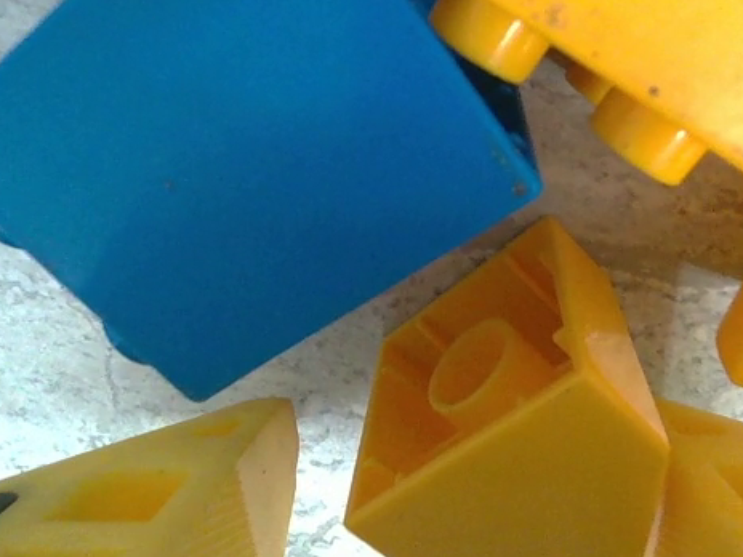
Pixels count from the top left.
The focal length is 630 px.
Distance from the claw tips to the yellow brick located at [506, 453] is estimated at four centimetres.
